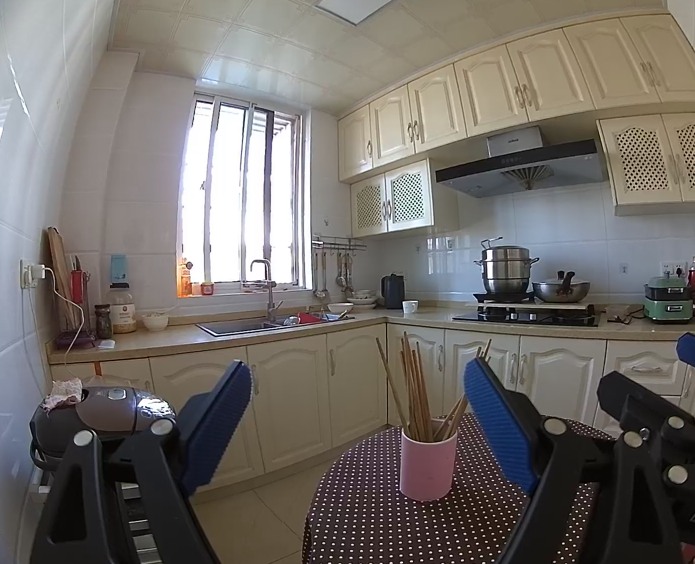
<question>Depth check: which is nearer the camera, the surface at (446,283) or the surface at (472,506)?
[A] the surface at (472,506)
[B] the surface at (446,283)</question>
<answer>A</answer>
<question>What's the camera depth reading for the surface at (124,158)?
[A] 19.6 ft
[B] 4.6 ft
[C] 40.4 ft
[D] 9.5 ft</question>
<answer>B</answer>
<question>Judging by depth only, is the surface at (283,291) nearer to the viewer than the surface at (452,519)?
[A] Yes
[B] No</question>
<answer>B</answer>
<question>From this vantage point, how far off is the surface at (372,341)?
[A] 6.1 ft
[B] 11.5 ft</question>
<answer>A</answer>
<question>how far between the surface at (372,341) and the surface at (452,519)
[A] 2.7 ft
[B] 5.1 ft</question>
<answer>B</answer>
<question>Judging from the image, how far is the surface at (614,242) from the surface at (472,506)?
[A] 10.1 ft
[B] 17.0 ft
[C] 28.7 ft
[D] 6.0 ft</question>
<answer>D</answer>
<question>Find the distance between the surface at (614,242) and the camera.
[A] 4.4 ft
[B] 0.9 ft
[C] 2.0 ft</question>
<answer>A</answer>
